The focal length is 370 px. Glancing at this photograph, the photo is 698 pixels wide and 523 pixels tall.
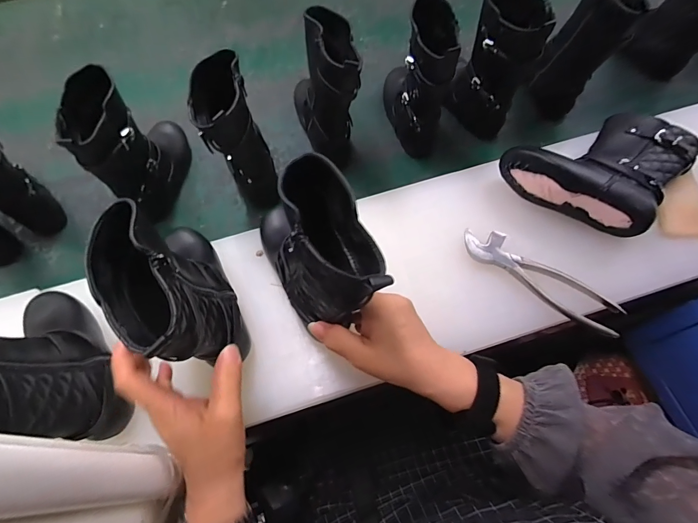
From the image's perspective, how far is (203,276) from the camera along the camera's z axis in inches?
14.55

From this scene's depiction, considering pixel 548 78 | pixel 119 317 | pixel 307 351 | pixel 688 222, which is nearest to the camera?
pixel 119 317

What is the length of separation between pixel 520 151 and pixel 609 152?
0.410 ft

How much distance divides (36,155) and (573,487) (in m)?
0.860

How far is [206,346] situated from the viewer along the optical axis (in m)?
0.305

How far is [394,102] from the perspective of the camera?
627mm

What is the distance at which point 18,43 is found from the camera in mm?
799

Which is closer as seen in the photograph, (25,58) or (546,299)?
(546,299)

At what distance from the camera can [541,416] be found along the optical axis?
320 mm

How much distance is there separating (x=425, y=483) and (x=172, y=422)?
0.352 m

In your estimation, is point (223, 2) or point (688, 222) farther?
point (223, 2)

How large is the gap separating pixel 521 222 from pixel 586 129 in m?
0.248

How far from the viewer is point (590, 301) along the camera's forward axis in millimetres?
445

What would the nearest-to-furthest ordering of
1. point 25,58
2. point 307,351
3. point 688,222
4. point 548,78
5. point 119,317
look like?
point 119,317 → point 307,351 → point 688,222 → point 548,78 → point 25,58

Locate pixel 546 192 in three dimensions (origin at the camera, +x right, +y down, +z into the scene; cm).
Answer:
(25.2, -8.8, 48.1)

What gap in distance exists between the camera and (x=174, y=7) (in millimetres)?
859

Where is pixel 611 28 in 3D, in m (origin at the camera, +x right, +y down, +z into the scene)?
(0.359, -0.319, 0.519)

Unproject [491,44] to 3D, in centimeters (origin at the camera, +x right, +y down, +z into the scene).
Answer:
(18.9, -29.0, 50.3)

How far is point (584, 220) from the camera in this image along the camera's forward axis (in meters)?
0.482

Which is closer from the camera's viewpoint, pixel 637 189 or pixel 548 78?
pixel 637 189

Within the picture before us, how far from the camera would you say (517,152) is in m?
0.484

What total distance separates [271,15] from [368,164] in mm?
495

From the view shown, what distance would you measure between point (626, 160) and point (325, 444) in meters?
0.561
